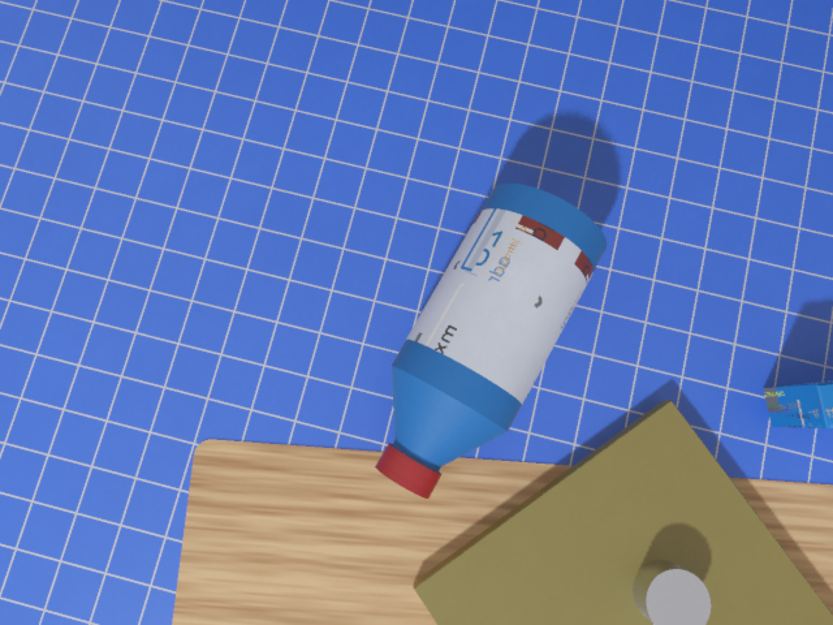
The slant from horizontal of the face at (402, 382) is 59 deg.
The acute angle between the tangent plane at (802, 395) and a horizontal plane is 90 deg.
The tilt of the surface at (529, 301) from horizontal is 17 deg.
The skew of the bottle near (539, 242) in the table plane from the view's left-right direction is 60 deg.
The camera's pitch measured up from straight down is 9 deg.
